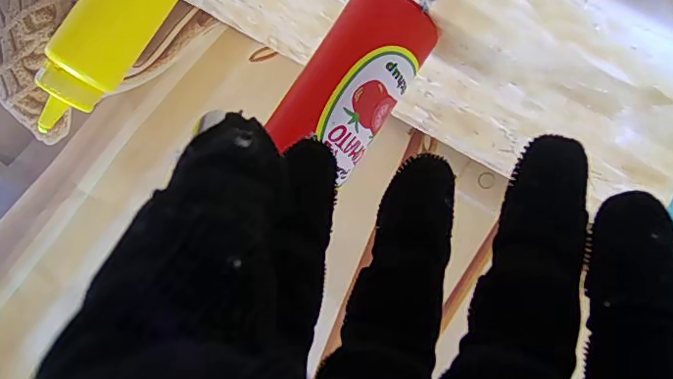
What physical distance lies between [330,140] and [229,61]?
31.9cm

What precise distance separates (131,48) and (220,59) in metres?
0.192

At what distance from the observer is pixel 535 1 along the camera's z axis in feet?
0.598

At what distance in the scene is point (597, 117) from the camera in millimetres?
236

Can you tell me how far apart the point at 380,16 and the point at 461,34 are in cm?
3.8

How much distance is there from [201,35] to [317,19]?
231mm

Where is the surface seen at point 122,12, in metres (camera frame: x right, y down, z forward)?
(-0.130, -0.108, 0.321)

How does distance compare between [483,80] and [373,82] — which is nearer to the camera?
[373,82]

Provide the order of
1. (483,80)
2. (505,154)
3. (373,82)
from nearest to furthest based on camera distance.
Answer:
(373,82)
(483,80)
(505,154)

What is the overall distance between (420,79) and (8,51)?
1.543 ft

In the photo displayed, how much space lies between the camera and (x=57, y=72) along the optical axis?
0.321 metres

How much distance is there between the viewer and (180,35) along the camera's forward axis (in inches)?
20.90

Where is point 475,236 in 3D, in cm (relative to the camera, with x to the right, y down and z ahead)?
(11.9, 4.0, 46.0)

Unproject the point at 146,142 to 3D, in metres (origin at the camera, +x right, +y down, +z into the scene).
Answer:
(-0.181, -0.045, 0.507)

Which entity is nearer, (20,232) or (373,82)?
(373,82)

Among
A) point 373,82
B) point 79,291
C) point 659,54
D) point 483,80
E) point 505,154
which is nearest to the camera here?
point 659,54

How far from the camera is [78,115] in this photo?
0.525 meters

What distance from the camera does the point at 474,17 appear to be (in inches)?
8.55

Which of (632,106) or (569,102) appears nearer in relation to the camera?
(632,106)

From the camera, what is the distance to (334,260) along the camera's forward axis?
1.552ft

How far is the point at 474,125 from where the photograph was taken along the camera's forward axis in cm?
35.4

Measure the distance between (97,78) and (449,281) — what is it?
311 millimetres

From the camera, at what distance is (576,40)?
7.51 inches
